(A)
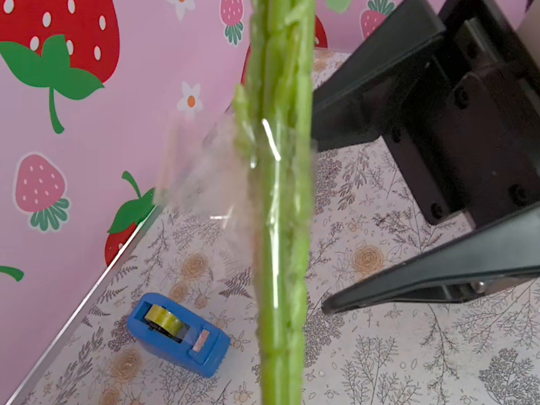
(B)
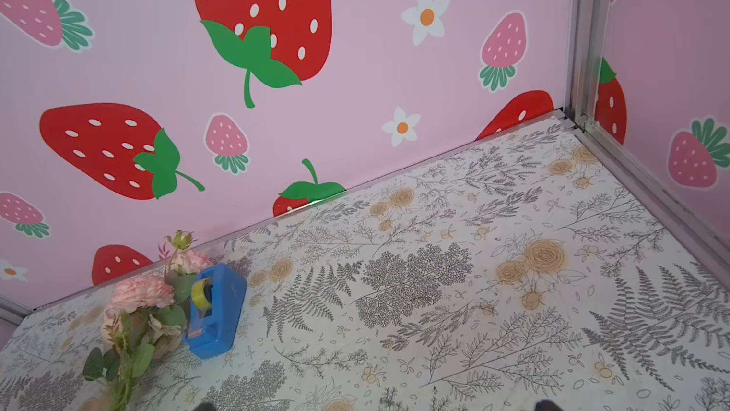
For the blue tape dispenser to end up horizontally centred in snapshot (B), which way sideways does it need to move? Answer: right
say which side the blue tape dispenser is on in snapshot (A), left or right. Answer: left
